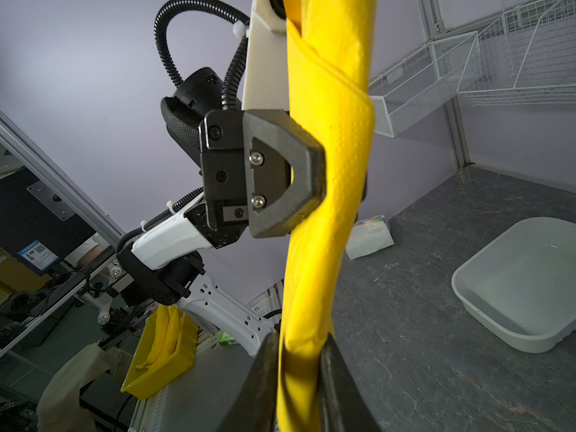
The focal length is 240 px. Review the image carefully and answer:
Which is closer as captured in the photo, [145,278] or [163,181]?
[145,278]

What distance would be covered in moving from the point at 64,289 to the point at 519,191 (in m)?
1.259

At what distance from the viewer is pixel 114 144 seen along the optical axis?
0.608 meters

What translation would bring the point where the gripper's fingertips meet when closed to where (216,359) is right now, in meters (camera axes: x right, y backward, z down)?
(-0.219, -0.662, 0.357)

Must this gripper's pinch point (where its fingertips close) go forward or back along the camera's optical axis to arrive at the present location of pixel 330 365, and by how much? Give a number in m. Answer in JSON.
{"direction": "back", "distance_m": 0.023}

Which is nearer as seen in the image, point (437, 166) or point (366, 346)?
point (366, 346)

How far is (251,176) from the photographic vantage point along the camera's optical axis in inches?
4.95

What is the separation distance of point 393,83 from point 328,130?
28.84 inches

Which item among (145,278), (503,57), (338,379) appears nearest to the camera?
(338,379)

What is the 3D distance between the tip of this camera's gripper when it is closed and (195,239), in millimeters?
244

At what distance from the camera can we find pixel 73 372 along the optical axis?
1435mm

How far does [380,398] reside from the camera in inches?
18.19

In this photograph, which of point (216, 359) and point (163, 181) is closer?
point (163, 181)

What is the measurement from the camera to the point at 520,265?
19.14 inches

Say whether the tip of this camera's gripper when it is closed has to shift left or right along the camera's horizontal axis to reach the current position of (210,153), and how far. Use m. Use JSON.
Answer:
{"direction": "left", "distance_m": 0.048}

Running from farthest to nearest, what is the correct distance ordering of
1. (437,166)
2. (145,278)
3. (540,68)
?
1. (437,166)
2. (540,68)
3. (145,278)

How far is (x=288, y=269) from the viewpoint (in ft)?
0.301

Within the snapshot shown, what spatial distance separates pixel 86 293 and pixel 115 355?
103.2 centimetres

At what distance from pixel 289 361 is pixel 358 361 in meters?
0.537

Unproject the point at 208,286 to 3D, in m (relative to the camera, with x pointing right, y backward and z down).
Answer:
(-0.146, -0.464, 0.122)

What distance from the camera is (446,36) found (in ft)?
2.032

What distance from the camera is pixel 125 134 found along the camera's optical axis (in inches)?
23.80

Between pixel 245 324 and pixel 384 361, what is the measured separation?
0.966ft

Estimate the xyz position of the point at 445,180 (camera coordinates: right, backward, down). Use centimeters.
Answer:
(52.9, -79.1, -11.2)

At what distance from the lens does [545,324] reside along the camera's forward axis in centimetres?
40.2

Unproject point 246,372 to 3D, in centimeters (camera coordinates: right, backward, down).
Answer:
(-10.9, -66.5, 38.9)

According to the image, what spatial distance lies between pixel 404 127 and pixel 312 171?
60.2 centimetres
